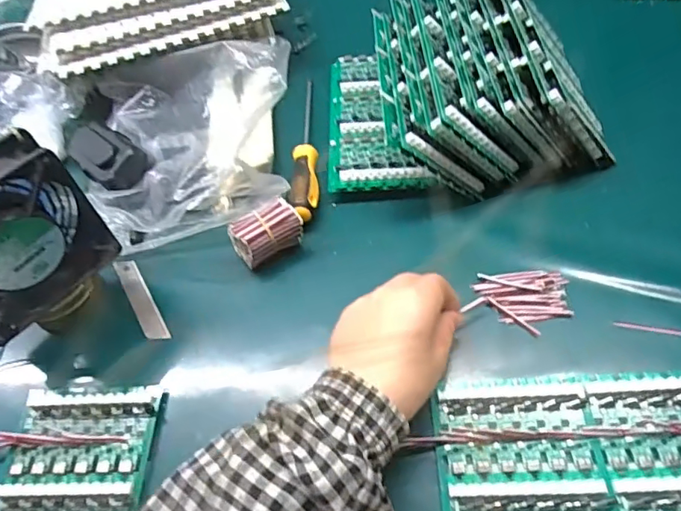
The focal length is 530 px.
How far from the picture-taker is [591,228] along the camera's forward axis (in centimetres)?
45.6

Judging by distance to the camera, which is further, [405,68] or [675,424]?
[405,68]

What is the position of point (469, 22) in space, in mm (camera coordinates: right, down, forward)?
(117, -213, 487)

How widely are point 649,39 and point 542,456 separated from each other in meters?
0.479

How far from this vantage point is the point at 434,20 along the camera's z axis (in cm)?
49.0

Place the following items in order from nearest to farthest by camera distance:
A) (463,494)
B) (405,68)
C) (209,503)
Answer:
(209,503), (463,494), (405,68)

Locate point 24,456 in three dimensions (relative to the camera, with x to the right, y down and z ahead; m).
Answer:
(-0.226, 0.144, 0.382)

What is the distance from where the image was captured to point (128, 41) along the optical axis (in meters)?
0.550

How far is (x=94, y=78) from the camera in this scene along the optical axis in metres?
0.589

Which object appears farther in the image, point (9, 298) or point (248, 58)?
point (248, 58)

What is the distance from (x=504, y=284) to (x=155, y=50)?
419mm

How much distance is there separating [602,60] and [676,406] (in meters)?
0.379

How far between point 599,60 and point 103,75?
537 mm

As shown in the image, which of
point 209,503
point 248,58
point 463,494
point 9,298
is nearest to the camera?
point 209,503

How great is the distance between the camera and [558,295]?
1.354 feet

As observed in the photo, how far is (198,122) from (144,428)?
0.307 metres

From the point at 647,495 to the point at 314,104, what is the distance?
45.0cm

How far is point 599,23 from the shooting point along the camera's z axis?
0.601 meters

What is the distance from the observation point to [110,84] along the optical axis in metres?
0.583

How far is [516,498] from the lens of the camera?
33.6cm

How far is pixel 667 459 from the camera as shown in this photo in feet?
1.120

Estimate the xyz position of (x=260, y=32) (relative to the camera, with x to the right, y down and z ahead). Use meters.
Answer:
(-0.087, -0.241, 0.579)

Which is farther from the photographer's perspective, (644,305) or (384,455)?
(644,305)
